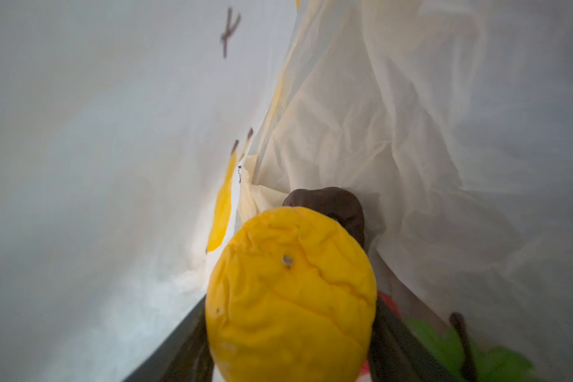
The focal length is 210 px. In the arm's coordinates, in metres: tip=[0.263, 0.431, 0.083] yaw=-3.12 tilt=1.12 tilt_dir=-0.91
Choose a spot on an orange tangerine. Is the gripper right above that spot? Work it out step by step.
Orange tangerine: pixel (288, 291)
Where the gripper would land: (293, 307)
Error right in the image ≈ 0.021 m, after correcting for the viewing angle (in raw pixels, the point is left of the landing spot)
Error up in the image ≈ 0.010 m
Image right, in the arm's axes = (cos(yaw), sin(yaw)) = (cos(-3.12), sin(-3.12)) = (-1.000, -0.022)
Image up, in the arm's axes = (-sin(yaw), cos(yaw)) = (0.022, -1.000)
Move = error right × image right + error up × image up = 0.021 × (-1.000, -0.022) + 0.010 × (0.022, -1.000) = (-0.021, -0.010) m
Target = tip + move = (0.263, 0.431) + (-0.021, -0.010) = (0.242, 0.421) m
Distance to move = √((-0.021)² + (-0.010)²) = 0.023 m
Lined up (within 0.02 m)? 0.023 ≥ 0.02, so no
